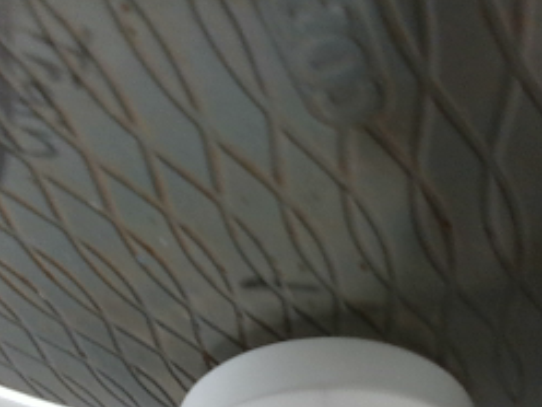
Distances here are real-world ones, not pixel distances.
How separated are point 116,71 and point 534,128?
5.3 centimetres

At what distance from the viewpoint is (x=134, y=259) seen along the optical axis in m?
0.118

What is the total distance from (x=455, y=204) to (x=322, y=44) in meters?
0.032

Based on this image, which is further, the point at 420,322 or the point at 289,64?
the point at 420,322

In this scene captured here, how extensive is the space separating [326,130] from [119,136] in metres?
0.030

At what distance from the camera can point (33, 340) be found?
0.146 metres

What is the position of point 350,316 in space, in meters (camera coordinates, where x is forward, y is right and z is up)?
(0.122, 0.015, -0.021)

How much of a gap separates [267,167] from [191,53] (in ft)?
0.068

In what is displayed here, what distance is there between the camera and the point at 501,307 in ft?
0.369

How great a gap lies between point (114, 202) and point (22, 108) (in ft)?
0.068

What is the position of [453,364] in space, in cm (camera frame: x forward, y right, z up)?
(12.9, 3.5, -3.1)

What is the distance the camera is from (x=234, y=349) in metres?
0.137

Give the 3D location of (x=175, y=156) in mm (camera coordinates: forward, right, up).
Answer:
(96, -14, 7)

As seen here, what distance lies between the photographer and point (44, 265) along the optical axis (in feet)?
0.404

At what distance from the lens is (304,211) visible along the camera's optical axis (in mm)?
101

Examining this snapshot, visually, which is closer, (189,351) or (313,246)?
(313,246)

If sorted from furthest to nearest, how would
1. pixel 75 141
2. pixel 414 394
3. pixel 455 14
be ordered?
pixel 414 394, pixel 75 141, pixel 455 14

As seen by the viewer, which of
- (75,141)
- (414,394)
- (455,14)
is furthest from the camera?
(414,394)

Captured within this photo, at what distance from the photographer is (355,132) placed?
8.8 cm

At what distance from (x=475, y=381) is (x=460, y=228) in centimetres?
4.7

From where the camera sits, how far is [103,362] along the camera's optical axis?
0.150m

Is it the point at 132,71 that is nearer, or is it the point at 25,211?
the point at 132,71

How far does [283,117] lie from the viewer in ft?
0.288
